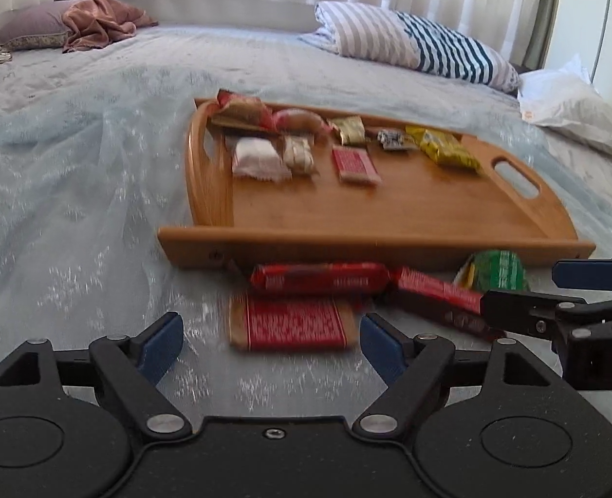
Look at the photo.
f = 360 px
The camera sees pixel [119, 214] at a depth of 199mm.
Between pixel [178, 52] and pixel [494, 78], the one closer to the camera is pixel [178, 52].
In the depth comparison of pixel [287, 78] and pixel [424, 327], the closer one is pixel [424, 327].
